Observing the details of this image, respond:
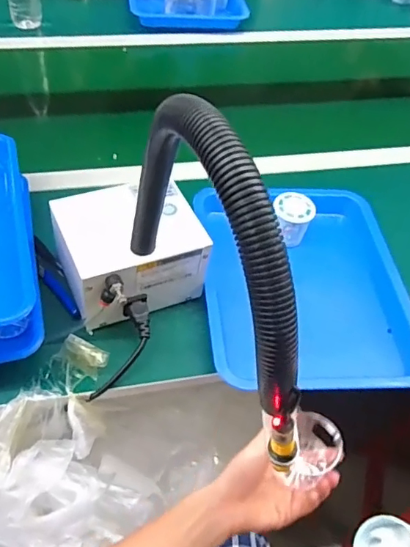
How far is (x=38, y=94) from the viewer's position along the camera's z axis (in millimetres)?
1153

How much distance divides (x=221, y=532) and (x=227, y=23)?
111.2cm

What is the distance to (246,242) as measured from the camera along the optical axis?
29.7cm

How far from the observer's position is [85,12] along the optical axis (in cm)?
117.8

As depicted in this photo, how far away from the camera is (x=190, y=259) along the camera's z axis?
579mm

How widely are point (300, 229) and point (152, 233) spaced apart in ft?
0.855

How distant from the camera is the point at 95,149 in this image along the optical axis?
126.9 cm

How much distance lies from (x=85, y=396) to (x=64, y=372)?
0.041m

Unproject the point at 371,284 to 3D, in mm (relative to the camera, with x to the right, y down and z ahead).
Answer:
(226, 20, 701)

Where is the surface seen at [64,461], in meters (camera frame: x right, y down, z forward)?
(-0.155, 0.209, 0.512)

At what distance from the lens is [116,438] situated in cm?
67.9

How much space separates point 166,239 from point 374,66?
132.2 centimetres

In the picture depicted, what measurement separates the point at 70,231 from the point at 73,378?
0.549 feet

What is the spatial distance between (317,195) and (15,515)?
60.3cm

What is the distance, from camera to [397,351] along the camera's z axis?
630 mm

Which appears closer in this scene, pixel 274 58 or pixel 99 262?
pixel 99 262

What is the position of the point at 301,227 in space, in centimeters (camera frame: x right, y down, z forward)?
(13.2, -5.9, 70.9)

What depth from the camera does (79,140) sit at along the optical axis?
48.77 inches

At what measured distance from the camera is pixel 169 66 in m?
1.491
